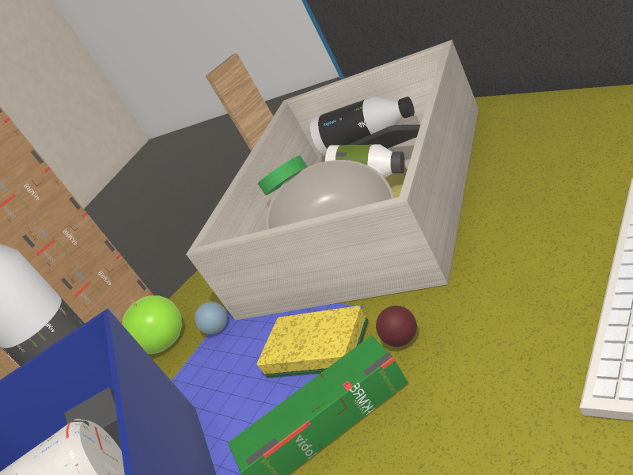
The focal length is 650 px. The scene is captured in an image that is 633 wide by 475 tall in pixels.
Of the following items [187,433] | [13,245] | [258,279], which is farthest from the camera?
[13,245]

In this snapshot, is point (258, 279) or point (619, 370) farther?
point (258, 279)

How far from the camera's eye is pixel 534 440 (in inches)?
20.62

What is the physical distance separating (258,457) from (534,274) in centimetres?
33.4

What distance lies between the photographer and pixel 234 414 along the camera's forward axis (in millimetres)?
718

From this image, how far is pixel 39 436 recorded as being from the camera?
69.4 centimetres

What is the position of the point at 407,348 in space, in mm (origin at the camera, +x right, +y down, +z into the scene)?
(95, 116, 674)

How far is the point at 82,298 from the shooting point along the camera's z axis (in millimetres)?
2084

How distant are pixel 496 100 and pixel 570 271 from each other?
0.43m

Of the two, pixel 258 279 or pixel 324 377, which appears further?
pixel 258 279

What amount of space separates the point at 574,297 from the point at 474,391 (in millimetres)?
137

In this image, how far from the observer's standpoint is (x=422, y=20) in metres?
1.01

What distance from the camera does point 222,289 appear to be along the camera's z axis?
32.73 inches

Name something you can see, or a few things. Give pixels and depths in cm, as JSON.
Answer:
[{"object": "bottle", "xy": [358, 121], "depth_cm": 97.7}, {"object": "sponge", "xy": [312, 341], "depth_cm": 71.2}, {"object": "ball", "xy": [210, 317], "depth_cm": 83.5}]

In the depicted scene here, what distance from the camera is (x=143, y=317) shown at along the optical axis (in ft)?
2.79

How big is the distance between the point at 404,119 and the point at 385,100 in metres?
0.08

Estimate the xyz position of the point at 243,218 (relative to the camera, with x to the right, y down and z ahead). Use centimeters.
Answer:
(-10.3, -2.7, 91.0)

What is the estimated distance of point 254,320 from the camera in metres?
0.84
